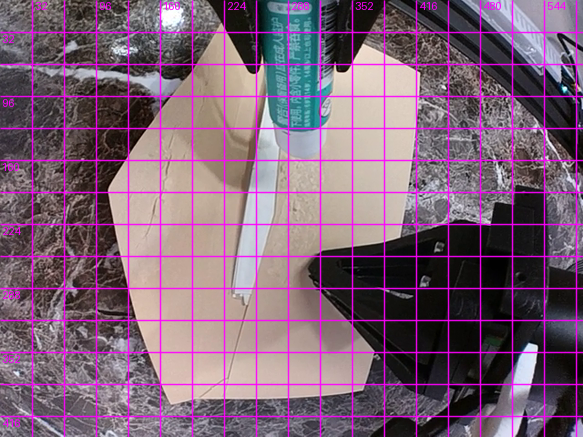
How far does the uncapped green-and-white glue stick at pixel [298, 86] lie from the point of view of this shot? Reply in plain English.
The uncapped green-and-white glue stick at pixel [298, 86] sits 3 inches from the camera.
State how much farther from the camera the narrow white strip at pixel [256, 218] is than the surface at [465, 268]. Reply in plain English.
Along the viewing axis, the narrow white strip at pixel [256, 218] lies beyond the surface at [465, 268] by 3 inches.
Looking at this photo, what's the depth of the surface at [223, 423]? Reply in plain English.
The distance between the lens and the surface at [223, 423] is 6 inches.
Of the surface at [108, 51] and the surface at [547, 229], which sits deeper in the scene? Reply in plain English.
Seen from the camera, of the surface at [108, 51] and the surface at [547, 229] the further one is the surface at [108, 51].
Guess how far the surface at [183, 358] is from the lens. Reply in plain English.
Seen from the camera, the surface at [183, 358] lies at a depth of 6 inches.
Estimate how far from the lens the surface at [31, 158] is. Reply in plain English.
The distance from the camera to the surface at [31, 158] comes out to 4 inches.
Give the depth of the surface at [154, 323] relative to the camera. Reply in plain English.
Looking through the camera, the surface at [154, 323] is about 5 inches away.
